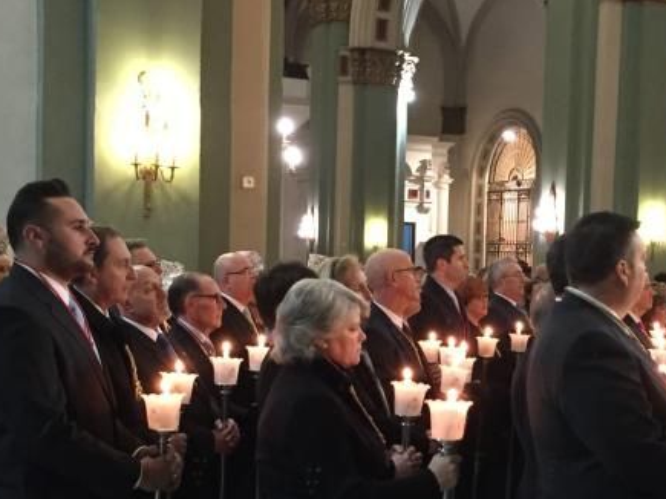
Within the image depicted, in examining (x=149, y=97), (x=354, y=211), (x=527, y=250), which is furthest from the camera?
(x=527, y=250)

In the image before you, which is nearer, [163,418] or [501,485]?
[163,418]

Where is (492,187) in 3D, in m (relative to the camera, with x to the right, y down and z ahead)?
(4.10, -1.59, 28.29)

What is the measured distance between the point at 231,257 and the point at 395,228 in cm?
1329

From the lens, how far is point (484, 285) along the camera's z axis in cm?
760

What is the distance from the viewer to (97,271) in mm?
3636

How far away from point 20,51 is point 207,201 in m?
1.57

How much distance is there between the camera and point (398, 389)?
329 centimetres

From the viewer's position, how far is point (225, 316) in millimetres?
5924

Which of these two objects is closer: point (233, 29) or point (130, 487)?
point (130, 487)

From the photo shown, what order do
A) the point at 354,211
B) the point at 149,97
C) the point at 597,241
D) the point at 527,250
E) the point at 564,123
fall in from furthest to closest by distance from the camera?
the point at 527,250, the point at 354,211, the point at 564,123, the point at 149,97, the point at 597,241

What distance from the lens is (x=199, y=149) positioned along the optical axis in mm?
7693

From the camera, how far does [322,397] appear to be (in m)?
3.03

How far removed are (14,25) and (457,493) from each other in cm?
422

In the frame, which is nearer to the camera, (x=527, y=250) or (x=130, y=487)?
(x=130, y=487)

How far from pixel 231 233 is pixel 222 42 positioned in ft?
4.54

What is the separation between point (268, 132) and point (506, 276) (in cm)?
209

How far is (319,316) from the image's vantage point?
10.2ft

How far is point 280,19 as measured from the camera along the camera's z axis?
857 cm

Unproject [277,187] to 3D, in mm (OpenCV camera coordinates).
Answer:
(-438, -495, 9072)

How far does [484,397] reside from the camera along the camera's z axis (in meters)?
6.38

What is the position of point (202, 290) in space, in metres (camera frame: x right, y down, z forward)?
(-0.60, 0.19, 5.16)

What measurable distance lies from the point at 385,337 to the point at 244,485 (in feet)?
4.05
